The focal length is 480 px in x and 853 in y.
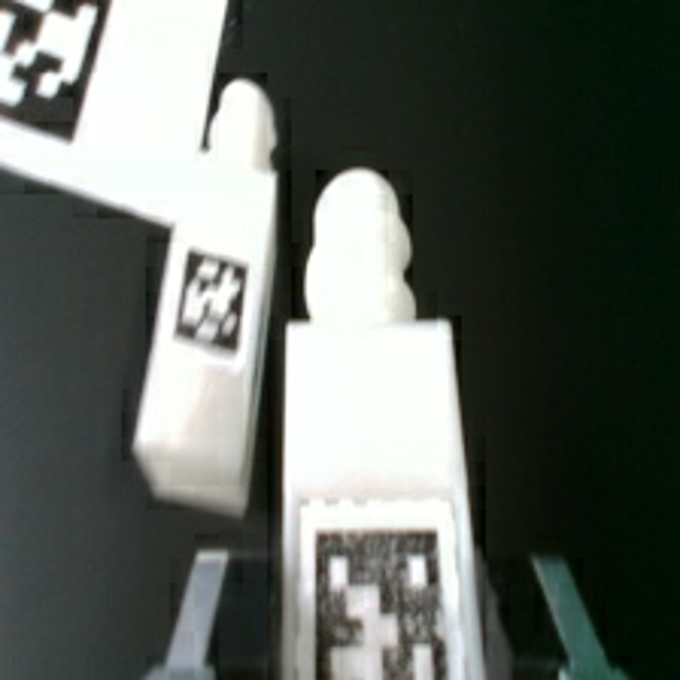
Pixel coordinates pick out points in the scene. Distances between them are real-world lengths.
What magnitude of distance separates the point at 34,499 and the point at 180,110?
0.321 ft

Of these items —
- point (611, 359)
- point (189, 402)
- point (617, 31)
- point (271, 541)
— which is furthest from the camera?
point (617, 31)

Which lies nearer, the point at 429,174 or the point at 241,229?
the point at 241,229

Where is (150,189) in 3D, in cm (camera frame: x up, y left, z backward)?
(3.2, 7.6, -18.7)

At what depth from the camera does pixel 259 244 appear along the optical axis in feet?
0.50

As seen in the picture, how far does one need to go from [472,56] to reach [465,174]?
0.129 feet

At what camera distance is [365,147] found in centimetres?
20.7

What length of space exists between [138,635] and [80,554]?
2.4 centimetres

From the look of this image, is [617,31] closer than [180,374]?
No

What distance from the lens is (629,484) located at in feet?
0.61

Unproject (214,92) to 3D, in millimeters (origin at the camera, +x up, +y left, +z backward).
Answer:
(57, 55, -202)

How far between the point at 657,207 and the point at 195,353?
207 millimetres

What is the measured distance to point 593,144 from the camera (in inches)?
8.89

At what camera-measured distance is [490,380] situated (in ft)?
0.62

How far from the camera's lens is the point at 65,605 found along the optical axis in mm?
148

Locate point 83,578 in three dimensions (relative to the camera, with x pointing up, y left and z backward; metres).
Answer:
(-0.043, 0.082, -0.151)

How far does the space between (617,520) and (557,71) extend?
12.3 centimetres

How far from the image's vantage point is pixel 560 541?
176 mm

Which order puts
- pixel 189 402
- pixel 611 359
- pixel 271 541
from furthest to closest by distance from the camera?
pixel 611 359 > pixel 271 541 > pixel 189 402

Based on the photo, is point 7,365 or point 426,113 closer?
point 7,365

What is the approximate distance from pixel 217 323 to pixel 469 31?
15.4cm

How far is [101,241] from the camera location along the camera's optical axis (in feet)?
0.59

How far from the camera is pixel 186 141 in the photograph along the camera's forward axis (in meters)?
0.19
